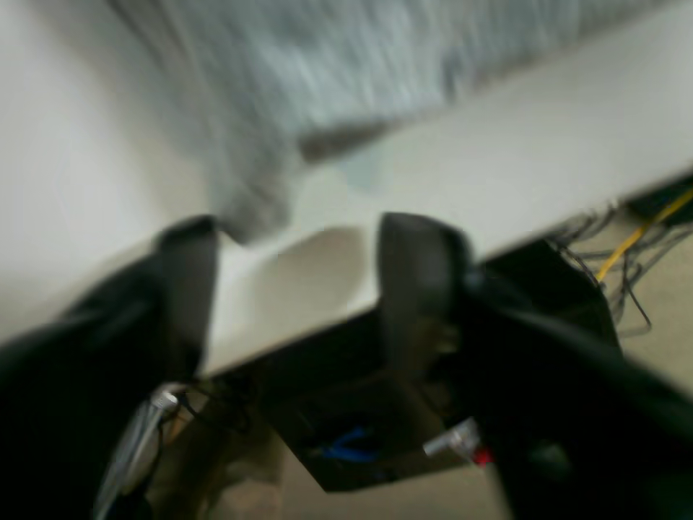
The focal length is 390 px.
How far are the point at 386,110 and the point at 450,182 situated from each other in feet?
0.093

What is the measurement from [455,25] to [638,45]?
0.147ft

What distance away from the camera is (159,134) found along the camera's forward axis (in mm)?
116

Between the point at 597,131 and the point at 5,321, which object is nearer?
the point at 597,131

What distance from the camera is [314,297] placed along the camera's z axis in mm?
142

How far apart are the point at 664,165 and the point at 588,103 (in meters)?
0.030

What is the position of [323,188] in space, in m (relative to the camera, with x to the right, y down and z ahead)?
(-0.008, -0.022, 0.123)

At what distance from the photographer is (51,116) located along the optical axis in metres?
0.115

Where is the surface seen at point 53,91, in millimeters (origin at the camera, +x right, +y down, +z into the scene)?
(-89, -52, 111)

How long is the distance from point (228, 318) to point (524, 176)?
0.366 ft

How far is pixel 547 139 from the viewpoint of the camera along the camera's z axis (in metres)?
0.114

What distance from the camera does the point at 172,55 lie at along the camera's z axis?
10.6cm

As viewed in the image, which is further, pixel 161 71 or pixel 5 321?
pixel 5 321

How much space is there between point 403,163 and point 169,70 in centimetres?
7.2

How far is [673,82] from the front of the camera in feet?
0.349

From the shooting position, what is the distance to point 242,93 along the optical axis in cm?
9.7

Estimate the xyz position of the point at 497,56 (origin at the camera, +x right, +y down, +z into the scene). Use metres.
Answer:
(0.037, -0.051, 0.103)

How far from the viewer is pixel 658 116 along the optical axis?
0.110 m

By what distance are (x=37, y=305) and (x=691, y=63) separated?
8.98 inches

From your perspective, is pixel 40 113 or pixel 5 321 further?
pixel 5 321

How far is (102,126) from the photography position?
115 mm
